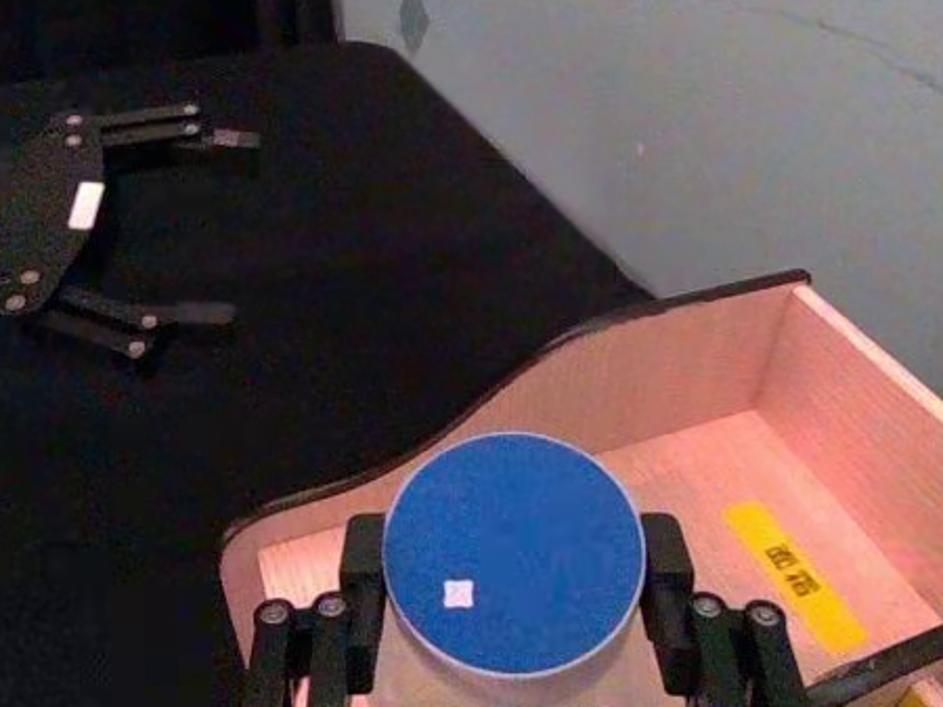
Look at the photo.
the blue lid located at [514, 536] - width: 4.6 cm
distance camera to the blue lid located at [514, 536]: 14.8 cm
